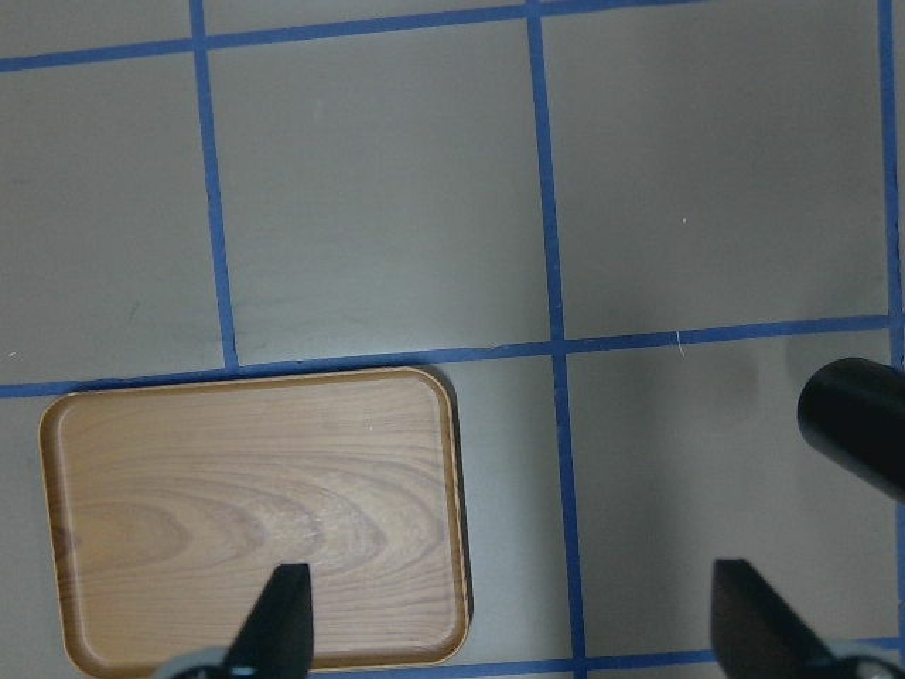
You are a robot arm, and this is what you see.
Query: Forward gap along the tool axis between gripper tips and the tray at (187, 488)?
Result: About 32.8 centimeters.
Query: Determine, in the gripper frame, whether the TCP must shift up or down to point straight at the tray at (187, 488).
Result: Down.
